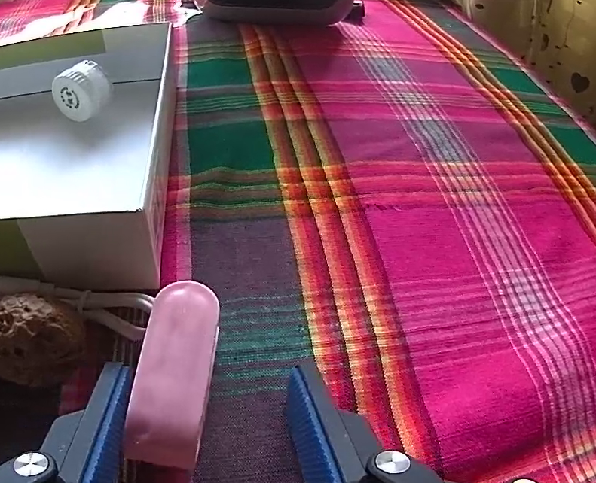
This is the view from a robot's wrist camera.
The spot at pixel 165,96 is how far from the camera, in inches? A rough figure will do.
That's 7 in.
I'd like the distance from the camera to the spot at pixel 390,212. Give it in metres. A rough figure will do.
0.18 m.
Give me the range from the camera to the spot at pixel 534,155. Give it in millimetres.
Somewhere near 224 mm.
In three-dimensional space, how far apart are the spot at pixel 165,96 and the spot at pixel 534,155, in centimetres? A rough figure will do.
Straight line: 19 cm.
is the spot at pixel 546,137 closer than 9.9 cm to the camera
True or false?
false
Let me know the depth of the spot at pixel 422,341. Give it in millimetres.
It's 142 mm away.
